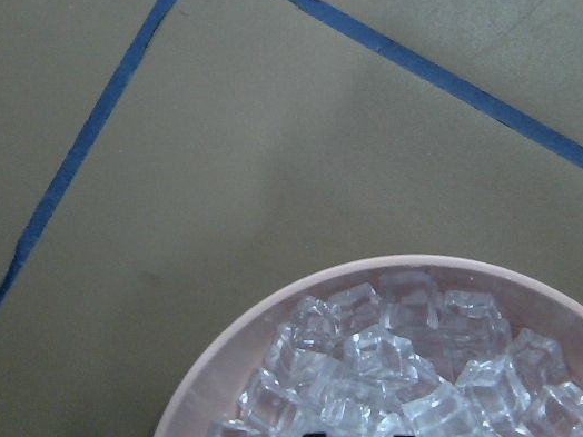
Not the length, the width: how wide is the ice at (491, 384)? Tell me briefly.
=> For the ice at (491, 384), the width is 0.030 meters.
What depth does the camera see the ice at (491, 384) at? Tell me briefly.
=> The distance between the lens and the ice at (491, 384) is 0.218 meters.
